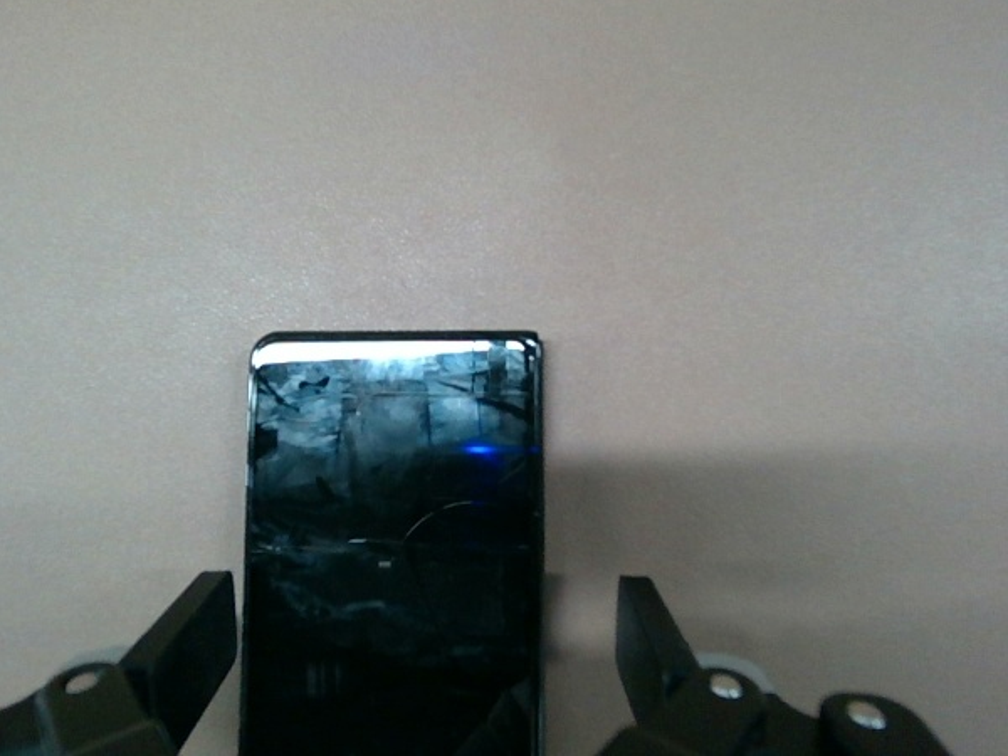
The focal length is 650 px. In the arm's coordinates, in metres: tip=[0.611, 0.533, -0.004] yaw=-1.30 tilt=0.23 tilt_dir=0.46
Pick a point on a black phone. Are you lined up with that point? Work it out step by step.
Black phone: pixel (397, 503)
Going straight down, the gripper lands at: (431, 592)
Gap right in the image ≈ -0.006 m
Gap up in the image ≈ 0.023 m
Image right, in the arm's axes = (cos(yaw), sin(yaw)) = (cos(-1.30), sin(-1.30)) = (0.267, -0.964)
Image up, in the arm's axes = (-sin(yaw), cos(yaw)) = (0.964, 0.267)
Move = gap right · image right + gap up · image up = -0.006 · (0.267, -0.964) + 0.023 · (0.964, 0.267) = (0.021, 0.012) m
New position = tip + move = (0.611, 0.533) + (0.021, 0.012) = (0.632, 0.545) m
Distance to move = √(0.021² + 0.012²) = 0.024 m
Lined up (within 0.02 m)? 0.024 ≥ 0.02, so no
